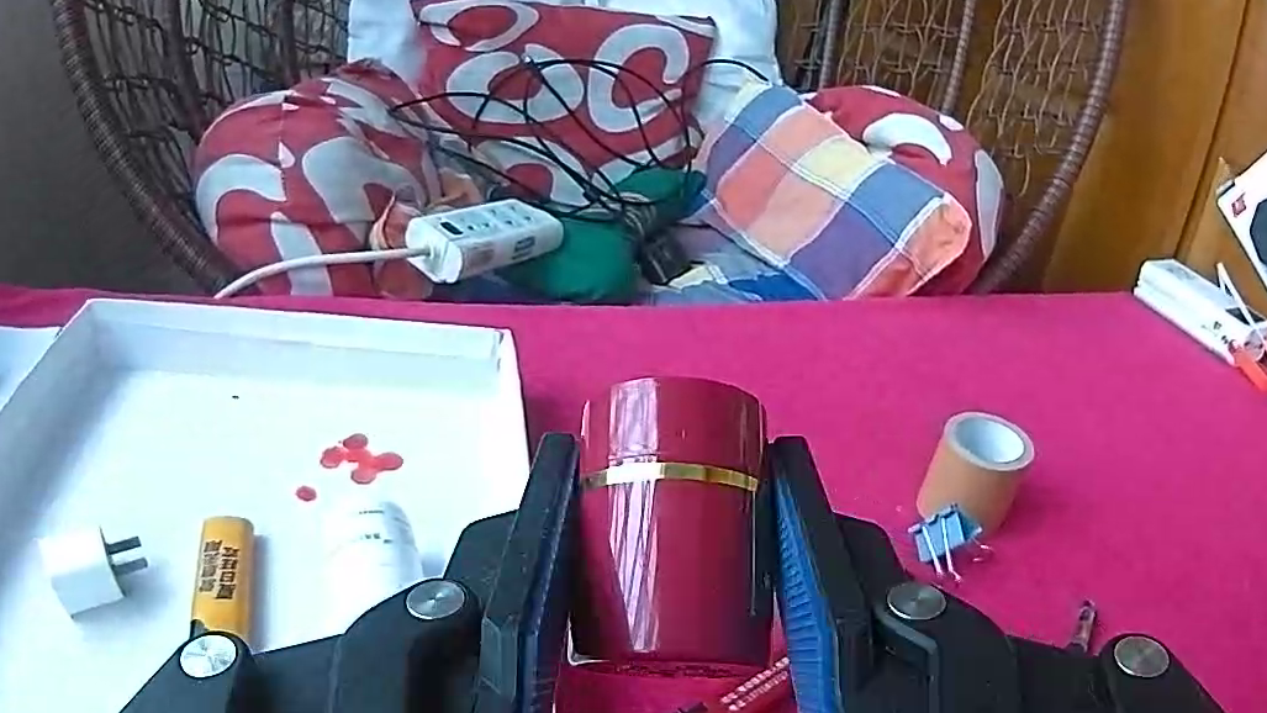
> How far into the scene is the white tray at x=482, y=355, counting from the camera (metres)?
I'd estimate 0.399 metres.
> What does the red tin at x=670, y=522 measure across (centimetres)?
2.4 centimetres, roughly.
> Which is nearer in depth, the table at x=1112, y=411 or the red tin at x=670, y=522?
The nearer one is the red tin.
